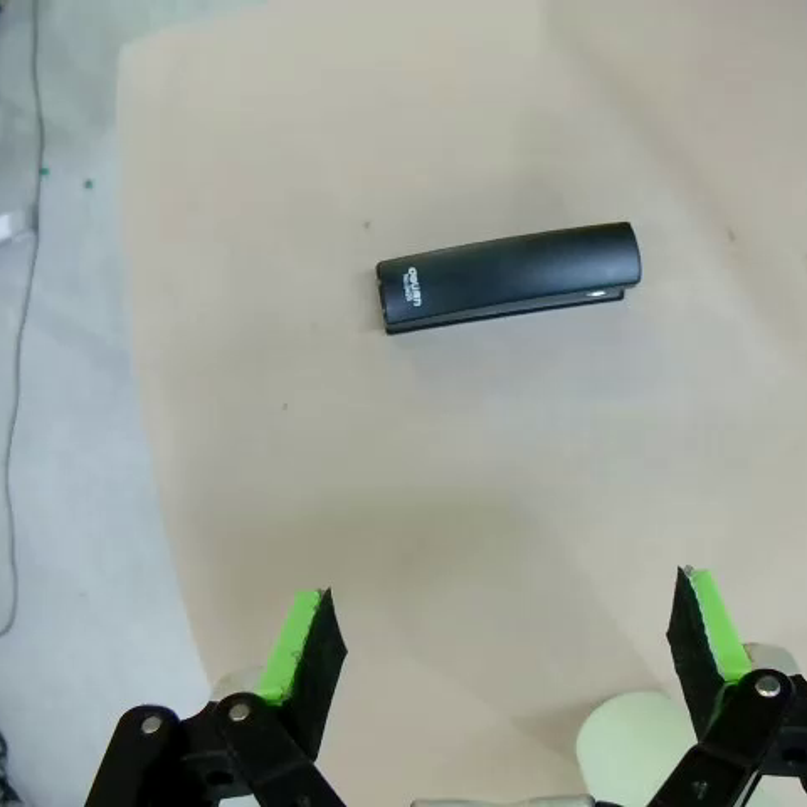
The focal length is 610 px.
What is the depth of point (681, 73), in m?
0.298
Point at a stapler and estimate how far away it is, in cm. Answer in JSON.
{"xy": [505, 276], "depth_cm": 24.9}
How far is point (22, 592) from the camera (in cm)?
106.3
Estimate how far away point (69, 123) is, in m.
1.024
